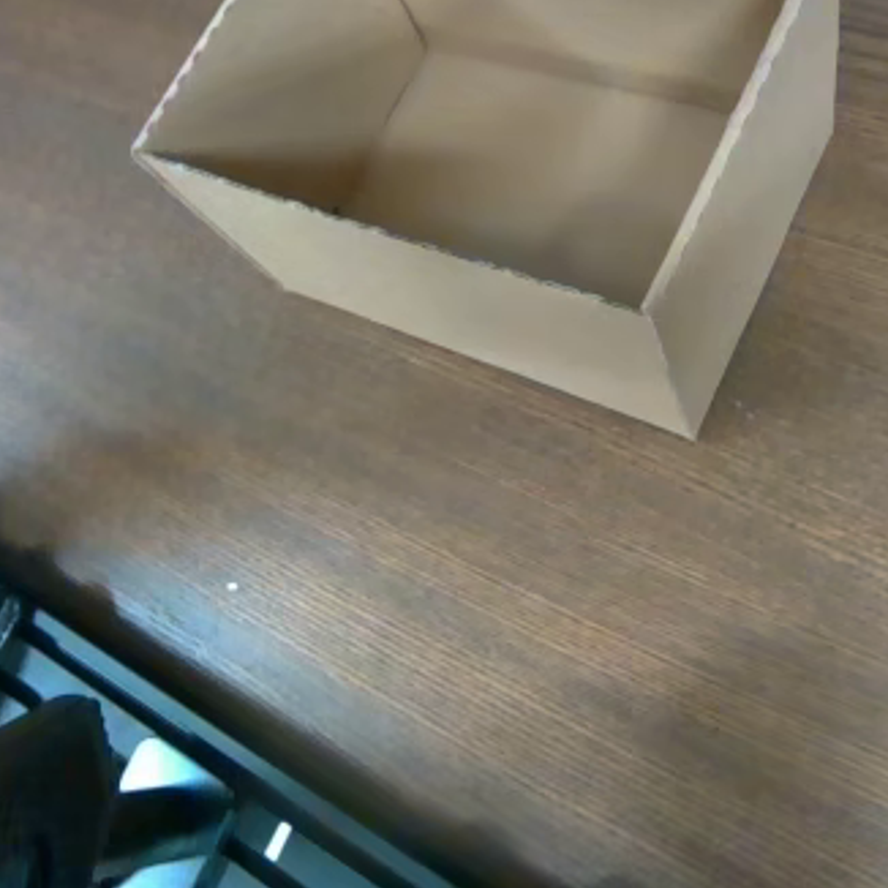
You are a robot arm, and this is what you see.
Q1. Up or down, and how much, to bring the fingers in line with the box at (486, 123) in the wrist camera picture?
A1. Approximately 2.8 cm up.

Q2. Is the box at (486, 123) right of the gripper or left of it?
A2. Looks like left.

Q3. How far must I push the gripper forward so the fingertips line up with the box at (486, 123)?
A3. Around 33.0 cm forward.

